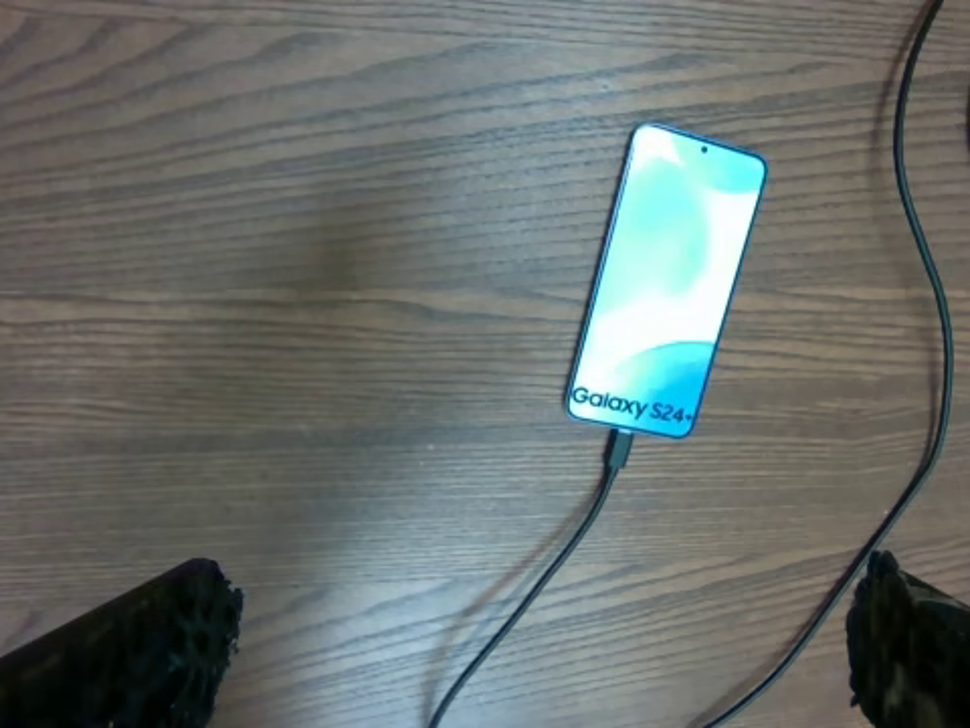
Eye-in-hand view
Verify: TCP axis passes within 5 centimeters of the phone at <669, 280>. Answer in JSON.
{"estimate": false}

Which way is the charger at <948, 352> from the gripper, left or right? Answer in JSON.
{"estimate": "right"}

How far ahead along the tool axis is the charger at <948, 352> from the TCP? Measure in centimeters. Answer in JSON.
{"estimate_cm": 27.7}

